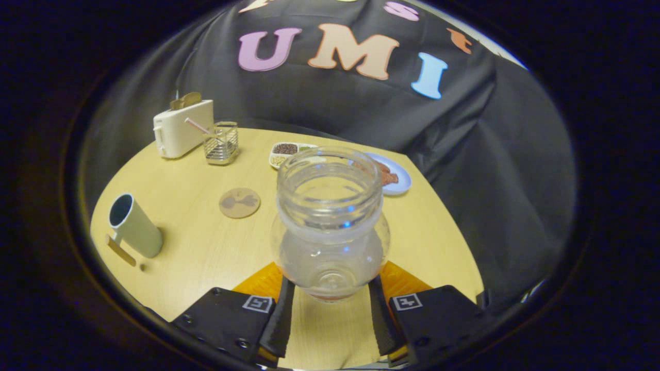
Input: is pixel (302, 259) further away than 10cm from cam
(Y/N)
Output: N
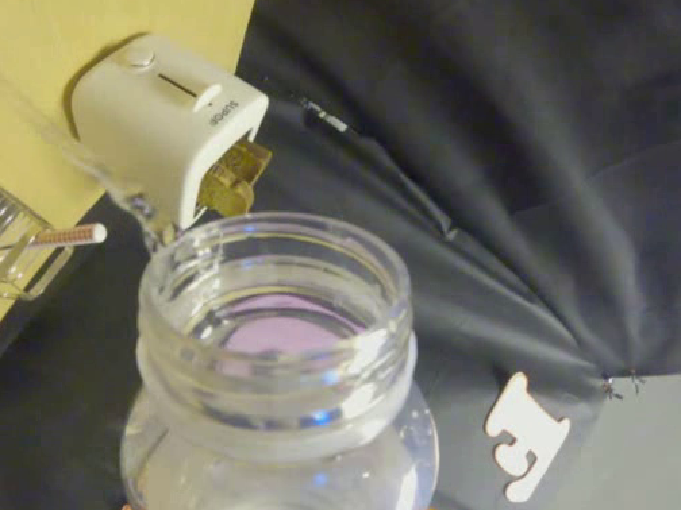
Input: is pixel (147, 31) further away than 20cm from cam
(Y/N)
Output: Y
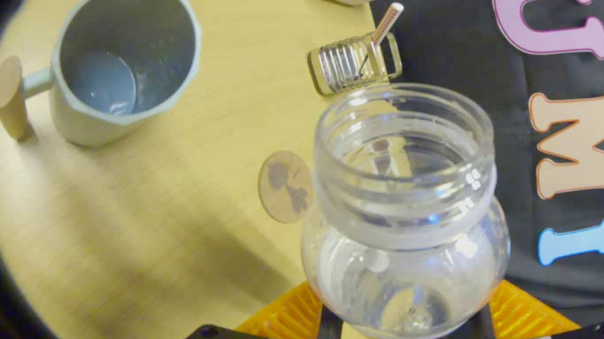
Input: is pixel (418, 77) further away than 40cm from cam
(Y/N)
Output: Y
